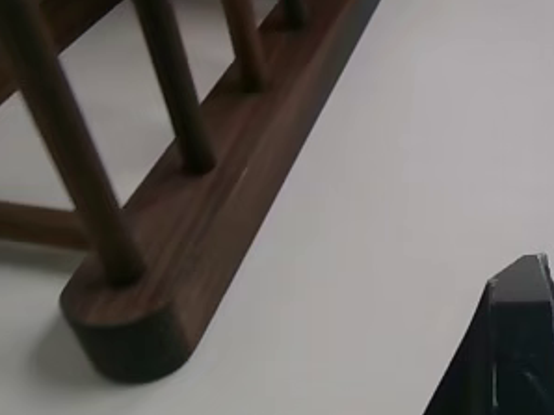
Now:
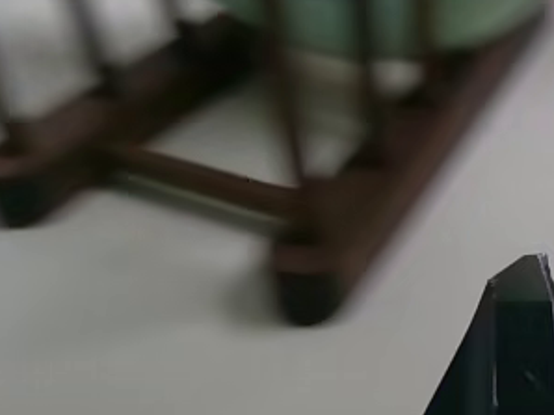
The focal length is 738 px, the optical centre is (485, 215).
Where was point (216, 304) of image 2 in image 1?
[7, 374]
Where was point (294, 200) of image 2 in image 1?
[86, 241]
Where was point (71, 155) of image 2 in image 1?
out of view
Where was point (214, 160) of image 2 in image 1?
[12, 185]
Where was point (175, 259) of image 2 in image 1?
out of view
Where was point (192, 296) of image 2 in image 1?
out of view
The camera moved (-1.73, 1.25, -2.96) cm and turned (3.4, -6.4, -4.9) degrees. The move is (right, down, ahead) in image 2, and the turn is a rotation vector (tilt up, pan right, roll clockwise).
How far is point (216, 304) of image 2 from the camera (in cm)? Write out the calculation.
Match in image 1: (7, 374)
Lens distortion: too large to triangulate
Depth ≈ 19.9 cm
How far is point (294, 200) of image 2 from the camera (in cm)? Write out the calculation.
Match in image 1: (86, 241)
Lens distortion: small
With the camera's turn undone = (86, 241) rotated by (-3.4, 6.4, 4.9) degrees = (183, 253)
Disparity in x = 183 - 294 = -111 px
Pixels from centre = 183 - 485 = -302 px
Depth = (focal length · move right - pixels from centre · move ahead) / disparity = (738 · (-1.73) - (-302) · (-2.96)) / (-111) = (-1276.74 - 893.92) / (-111) = -2170.66 / (-111) = 19.6 cm
